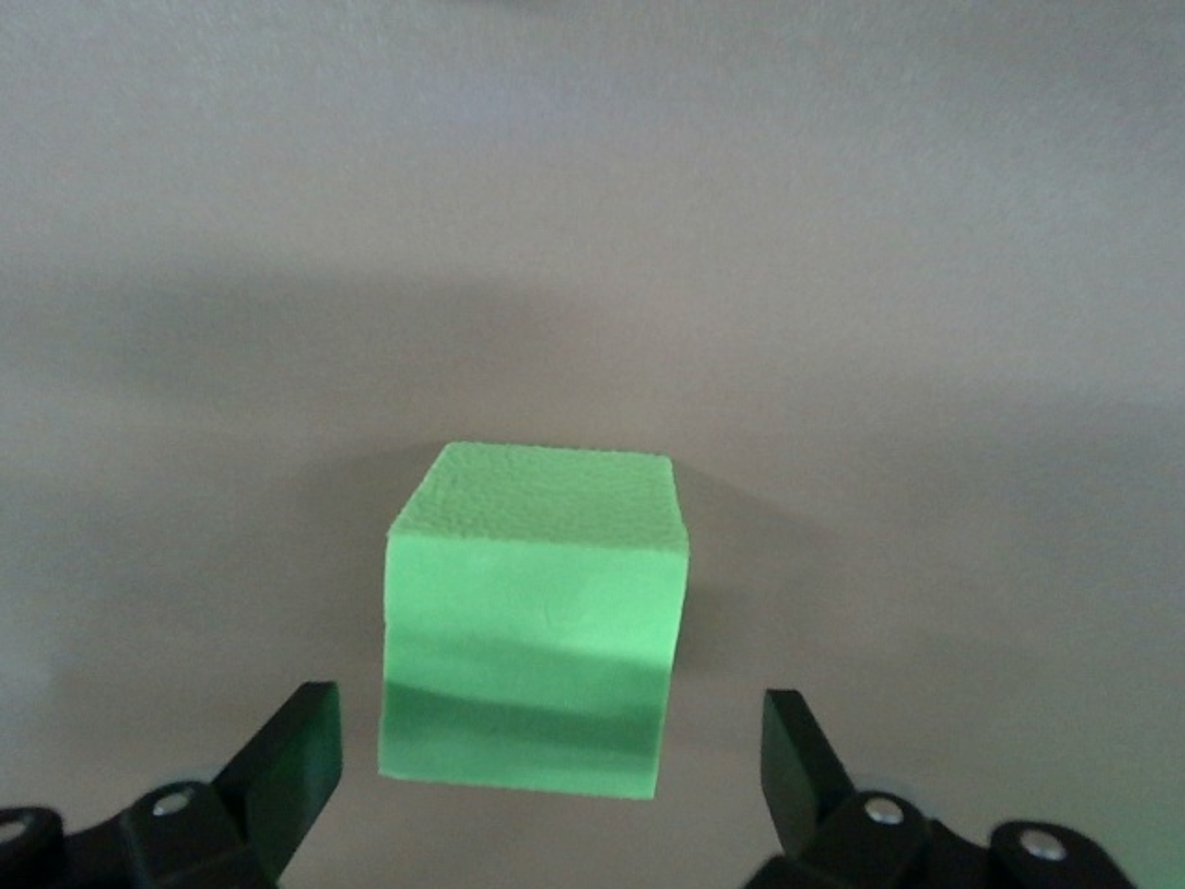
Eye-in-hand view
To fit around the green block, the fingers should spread 55 millimetres.
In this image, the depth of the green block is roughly 134 millimetres.
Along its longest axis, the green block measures 78 millimetres.
